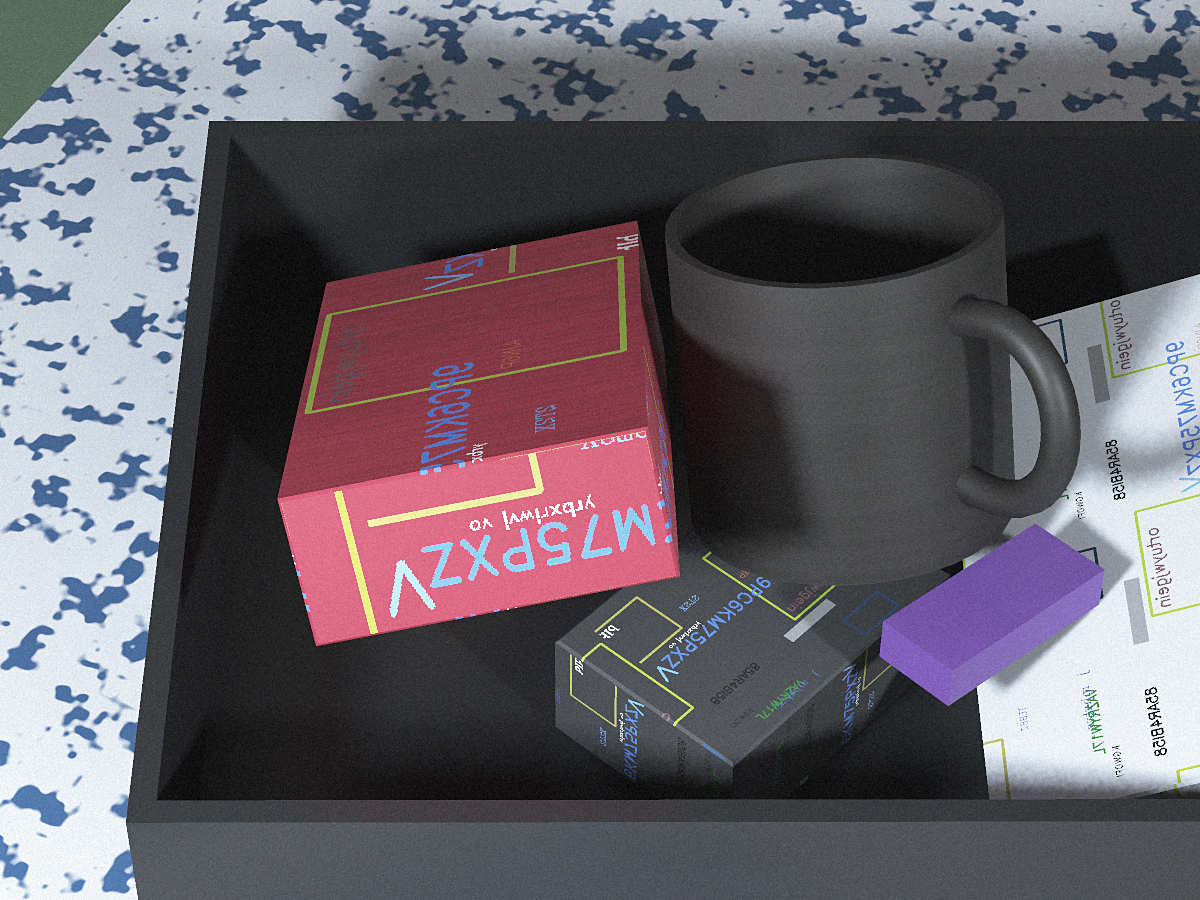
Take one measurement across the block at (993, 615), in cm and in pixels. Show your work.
Physical span ≈ 2.8 cm
Edges: (963, 570), (1021, 656)
Apparent span = √((1021 - 963)² + (656 - 570)²) = 104 px
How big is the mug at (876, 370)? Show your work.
Physical span ≈ 12.0 cm
Edges: (856, 154), (896, 579)
Apparent span = √((896 - 856)² + (579 - 154)²) = 427 px
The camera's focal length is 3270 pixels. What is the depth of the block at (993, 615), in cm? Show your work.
Depth = focal length × physical span / apparent span = 3270 × 2.8 / 104 = 88.0 cm
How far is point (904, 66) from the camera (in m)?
1.10
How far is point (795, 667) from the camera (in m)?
0.87
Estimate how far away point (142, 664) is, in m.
0.92
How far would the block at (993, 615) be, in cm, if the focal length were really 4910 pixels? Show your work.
Depth = focal length × physical span / apparent span = 4910 × 2.8 / 104 = 132.2 cm
